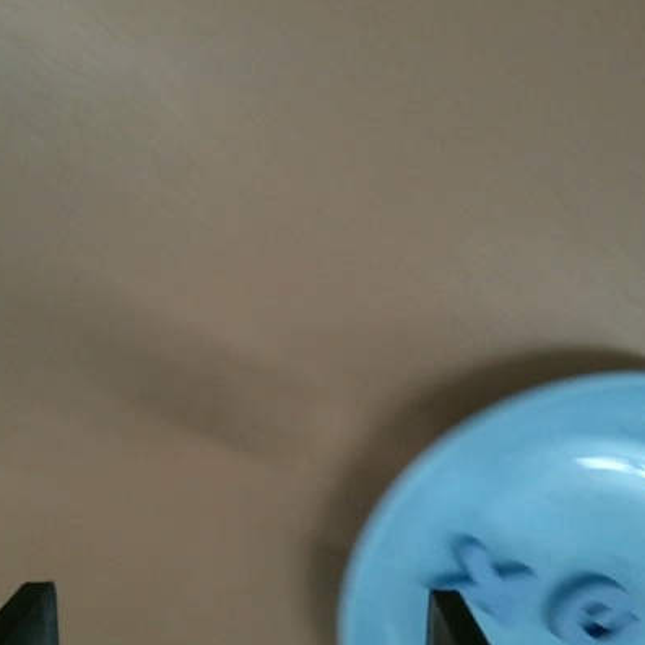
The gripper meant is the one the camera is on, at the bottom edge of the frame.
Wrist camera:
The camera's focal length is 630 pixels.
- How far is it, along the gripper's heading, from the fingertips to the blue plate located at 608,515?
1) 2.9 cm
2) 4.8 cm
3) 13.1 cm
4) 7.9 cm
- 4)
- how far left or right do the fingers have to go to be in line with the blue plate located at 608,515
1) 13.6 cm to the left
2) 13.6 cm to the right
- 2)
